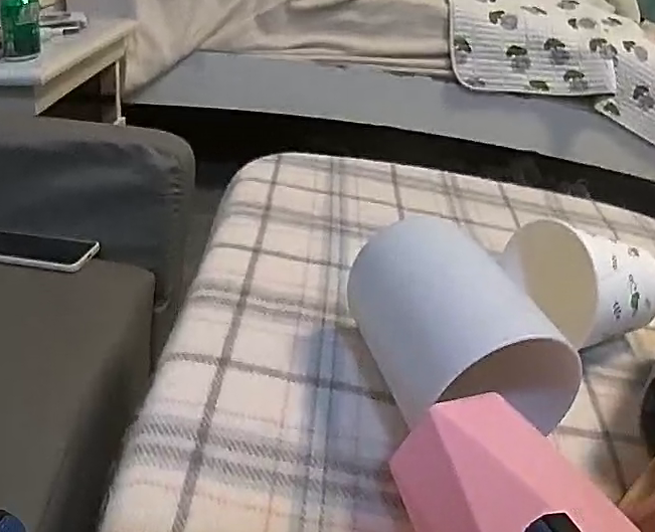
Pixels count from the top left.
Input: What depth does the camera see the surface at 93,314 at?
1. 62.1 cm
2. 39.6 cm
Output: 1. 62.1 cm
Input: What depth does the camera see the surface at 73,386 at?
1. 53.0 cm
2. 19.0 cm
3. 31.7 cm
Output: 1. 53.0 cm
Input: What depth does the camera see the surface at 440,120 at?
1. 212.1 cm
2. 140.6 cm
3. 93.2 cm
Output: 2. 140.6 cm
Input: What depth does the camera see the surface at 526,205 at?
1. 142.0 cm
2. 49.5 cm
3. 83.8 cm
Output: 2. 49.5 cm
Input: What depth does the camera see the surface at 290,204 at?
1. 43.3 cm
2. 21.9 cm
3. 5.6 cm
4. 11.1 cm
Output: 1. 43.3 cm
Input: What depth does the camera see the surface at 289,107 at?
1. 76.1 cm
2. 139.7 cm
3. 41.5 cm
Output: 2. 139.7 cm
